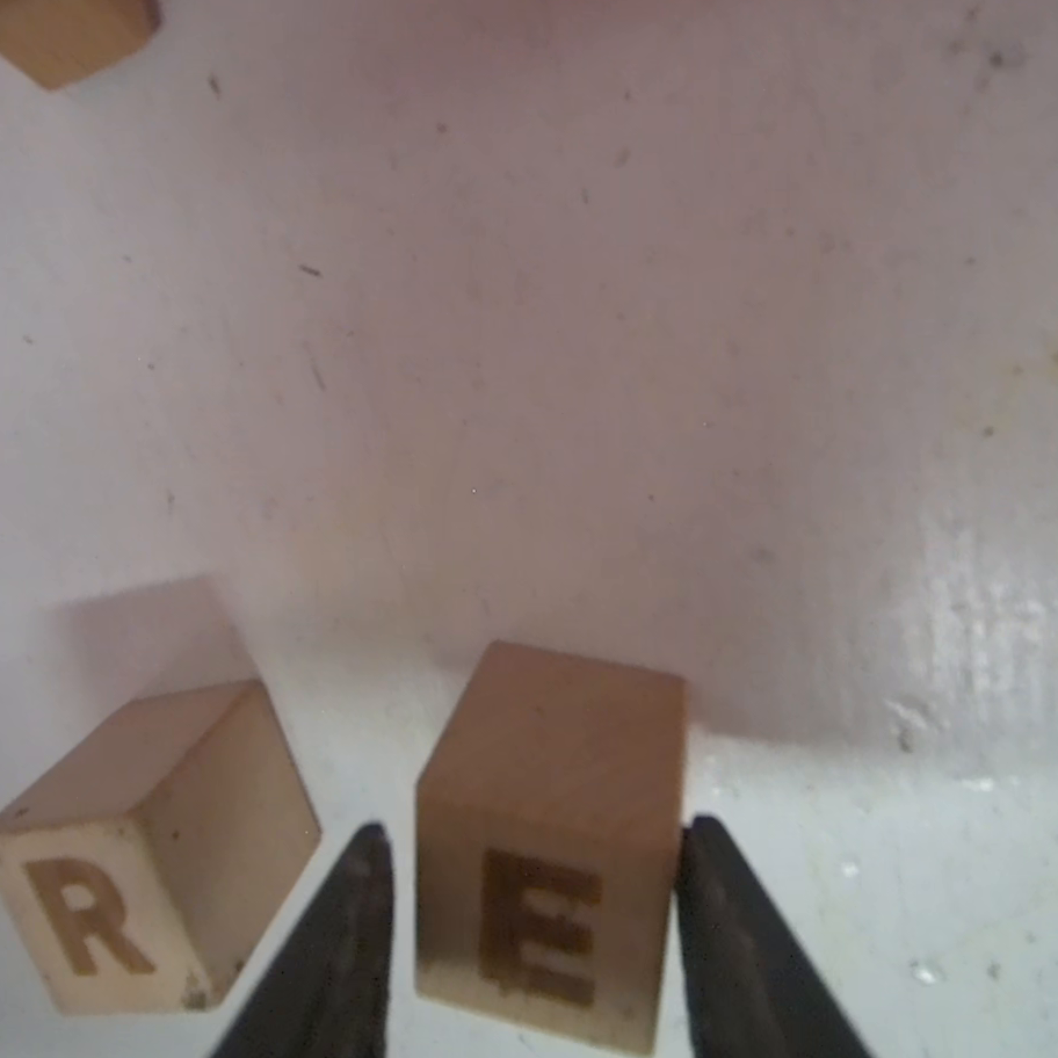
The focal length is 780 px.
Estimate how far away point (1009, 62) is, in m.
0.08
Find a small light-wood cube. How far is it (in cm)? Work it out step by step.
Position in the image: (548, 805)
Edge pixels: (416, 828), (676, 862)
Span in the image = √((676 − 416)² + (862 − 828)²) = 262 px
Physical span ≈ 2.9 cm
Distance from the camera = focal length × physical span ÷ span in the image = 780 × 2.9 ÷ 262 = 8.6 cm
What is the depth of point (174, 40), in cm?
10.5
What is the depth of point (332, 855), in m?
0.14
